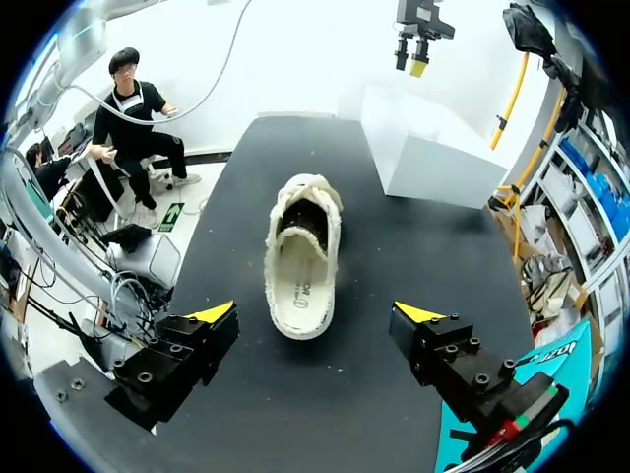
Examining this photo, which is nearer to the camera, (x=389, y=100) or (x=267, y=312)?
(x=267, y=312)

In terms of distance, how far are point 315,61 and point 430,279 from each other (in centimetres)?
145.4

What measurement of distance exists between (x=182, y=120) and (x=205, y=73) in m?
0.499

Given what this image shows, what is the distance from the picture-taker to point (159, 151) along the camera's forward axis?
110.3cm

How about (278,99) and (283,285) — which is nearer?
(283,285)

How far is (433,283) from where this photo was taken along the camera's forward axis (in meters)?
0.292

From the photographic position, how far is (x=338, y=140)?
1.742 ft

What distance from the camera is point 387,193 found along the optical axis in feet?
1.321

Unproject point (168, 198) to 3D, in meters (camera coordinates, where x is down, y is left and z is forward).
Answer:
(-0.292, 1.218, 1.385)

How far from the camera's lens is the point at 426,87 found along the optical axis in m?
1.077

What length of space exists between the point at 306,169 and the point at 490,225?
1.557 ft

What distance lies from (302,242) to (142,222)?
1.645 metres

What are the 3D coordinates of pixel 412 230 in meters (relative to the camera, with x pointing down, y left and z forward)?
(-0.007, -0.177, 0.355)

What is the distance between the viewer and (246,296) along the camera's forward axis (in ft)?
0.867

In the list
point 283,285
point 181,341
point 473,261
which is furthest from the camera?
point 473,261

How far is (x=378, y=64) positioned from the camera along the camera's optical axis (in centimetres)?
101.7

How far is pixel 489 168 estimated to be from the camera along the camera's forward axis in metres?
0.312

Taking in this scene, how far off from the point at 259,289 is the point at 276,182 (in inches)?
8.82

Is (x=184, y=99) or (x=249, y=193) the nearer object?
(x=249, y=193)

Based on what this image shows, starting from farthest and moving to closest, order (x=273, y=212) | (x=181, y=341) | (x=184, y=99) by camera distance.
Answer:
1. (x=184, y=99)
2. (x=273, y=212)
3. (x=181, y=341)

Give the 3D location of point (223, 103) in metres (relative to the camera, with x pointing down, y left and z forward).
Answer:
(-1.021, 0.728, 1.285)

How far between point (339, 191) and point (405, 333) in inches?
13.57

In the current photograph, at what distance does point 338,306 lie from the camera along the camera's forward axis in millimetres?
266
